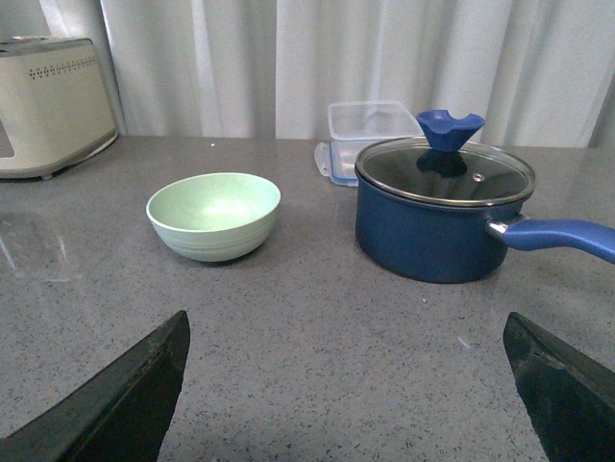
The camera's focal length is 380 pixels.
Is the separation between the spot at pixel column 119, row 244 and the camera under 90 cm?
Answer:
Yes.
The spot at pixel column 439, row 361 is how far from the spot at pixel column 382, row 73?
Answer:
55.4 cm.
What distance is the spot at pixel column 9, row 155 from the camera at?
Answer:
54.3 cm.
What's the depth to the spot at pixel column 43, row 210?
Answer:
49.4 cm.
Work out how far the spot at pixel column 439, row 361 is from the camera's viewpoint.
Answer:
28.4 cm.
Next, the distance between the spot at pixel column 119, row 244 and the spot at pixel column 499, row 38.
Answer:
66.2 cm.
